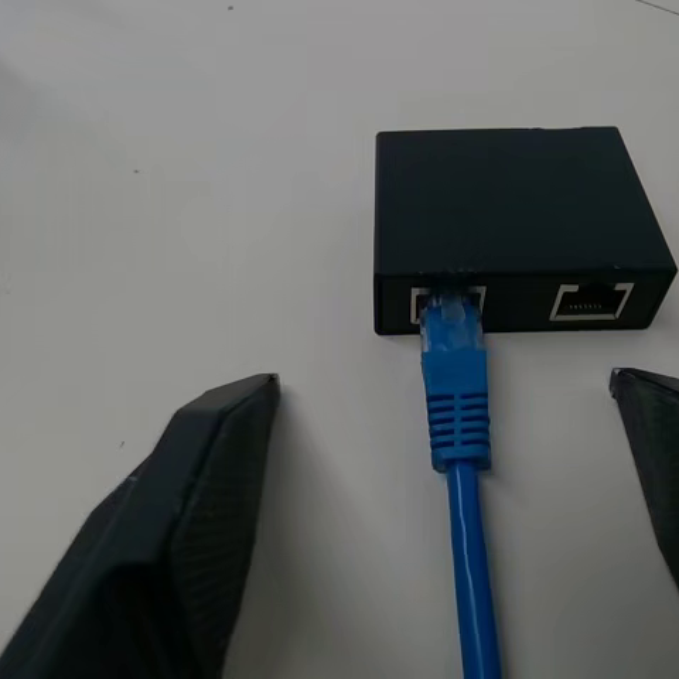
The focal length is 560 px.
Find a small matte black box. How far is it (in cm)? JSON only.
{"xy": [534, 219], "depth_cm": 10.4}
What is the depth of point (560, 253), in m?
0.099
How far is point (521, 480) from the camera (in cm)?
9.3
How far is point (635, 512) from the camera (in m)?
0.089
